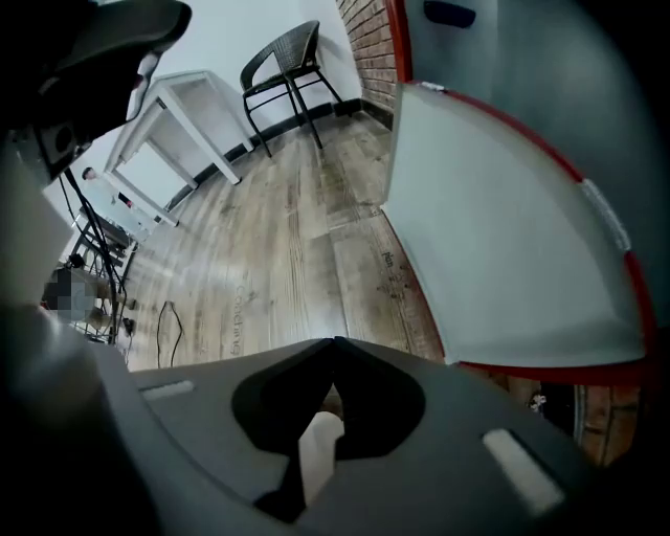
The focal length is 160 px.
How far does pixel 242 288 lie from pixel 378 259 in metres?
0.410

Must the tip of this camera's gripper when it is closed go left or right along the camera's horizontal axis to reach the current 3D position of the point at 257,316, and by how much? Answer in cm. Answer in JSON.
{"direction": "left", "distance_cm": 20.6}

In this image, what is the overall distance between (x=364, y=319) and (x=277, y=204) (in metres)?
0.517

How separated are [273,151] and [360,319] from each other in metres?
1.116

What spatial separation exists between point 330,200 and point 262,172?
564mm

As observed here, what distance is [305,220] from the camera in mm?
493

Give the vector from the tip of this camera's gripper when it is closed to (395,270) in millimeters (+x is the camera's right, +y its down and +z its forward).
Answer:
(141, -31, 237)

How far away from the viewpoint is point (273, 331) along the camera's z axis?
0.360 metres

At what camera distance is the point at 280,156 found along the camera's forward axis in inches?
31.56

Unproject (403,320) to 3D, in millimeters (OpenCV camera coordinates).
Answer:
(137, 121, 293)

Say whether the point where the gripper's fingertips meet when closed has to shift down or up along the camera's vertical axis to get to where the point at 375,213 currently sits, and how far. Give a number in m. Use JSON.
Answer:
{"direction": "up", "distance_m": 0.188}

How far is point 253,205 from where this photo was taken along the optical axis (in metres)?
0.631

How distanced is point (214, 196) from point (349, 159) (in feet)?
3.022

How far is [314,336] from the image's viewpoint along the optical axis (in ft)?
1.080

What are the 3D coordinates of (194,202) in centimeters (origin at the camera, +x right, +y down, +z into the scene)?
(-116.1, -47.9, 99.7)

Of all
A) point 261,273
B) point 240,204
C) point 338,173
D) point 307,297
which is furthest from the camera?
point 240,204

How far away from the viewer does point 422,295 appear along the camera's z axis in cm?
30.2

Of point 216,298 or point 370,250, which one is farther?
point 216,298

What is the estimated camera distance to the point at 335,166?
584 millimetres

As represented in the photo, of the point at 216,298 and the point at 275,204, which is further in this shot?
the point at 275,204

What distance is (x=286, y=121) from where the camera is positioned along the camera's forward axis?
95.2cm

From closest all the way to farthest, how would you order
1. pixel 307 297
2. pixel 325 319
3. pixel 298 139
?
pixel 325 319 < pixel 307 297 < pixel 298 139

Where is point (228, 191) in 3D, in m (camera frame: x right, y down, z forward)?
(-0.653, -0.427, 0.813)

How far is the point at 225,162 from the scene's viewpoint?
0.701m

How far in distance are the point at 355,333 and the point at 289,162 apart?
823 mm

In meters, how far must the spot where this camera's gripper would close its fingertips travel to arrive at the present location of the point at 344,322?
0.234

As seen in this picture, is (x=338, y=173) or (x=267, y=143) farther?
(x=267, y=143)
